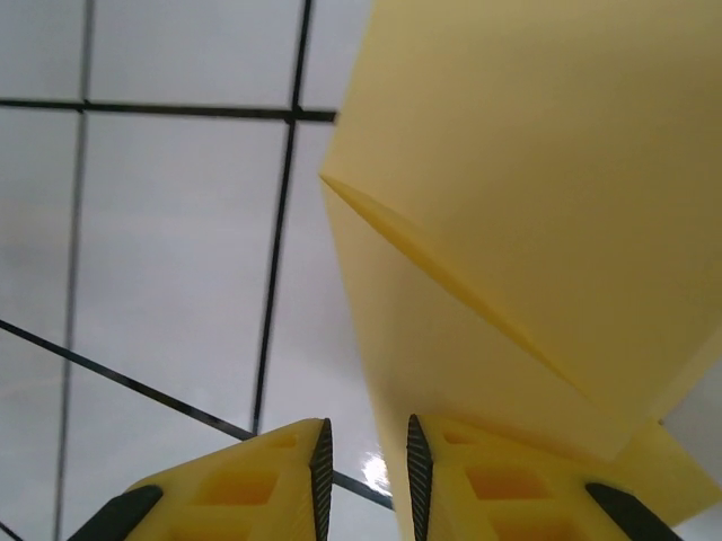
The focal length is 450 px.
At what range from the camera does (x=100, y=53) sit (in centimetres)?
16.4

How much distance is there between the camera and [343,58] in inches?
4.68

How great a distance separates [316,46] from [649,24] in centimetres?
7.9

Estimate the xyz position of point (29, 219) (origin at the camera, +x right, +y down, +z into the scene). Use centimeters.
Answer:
(-14.4, -2.4, 19.1)

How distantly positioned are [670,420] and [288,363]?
0.10 m

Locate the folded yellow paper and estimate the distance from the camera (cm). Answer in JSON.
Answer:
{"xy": [530, 170], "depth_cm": 9.8}

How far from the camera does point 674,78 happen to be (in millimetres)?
87

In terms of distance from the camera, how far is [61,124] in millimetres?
178

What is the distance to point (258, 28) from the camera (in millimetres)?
131

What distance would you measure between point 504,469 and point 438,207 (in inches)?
2.41

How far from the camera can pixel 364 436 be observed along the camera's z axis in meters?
0.12

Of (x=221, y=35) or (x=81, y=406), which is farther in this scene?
(x=81, y=406)

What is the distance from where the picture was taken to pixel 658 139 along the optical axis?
0.09 m

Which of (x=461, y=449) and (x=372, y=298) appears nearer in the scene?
(x=461, y=449)

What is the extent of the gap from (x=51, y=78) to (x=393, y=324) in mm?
174

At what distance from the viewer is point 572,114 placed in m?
0.10

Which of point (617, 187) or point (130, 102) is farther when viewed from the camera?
point (130, 102)

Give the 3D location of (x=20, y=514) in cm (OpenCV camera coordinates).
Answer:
(-16.0, 11.3, 20.9)
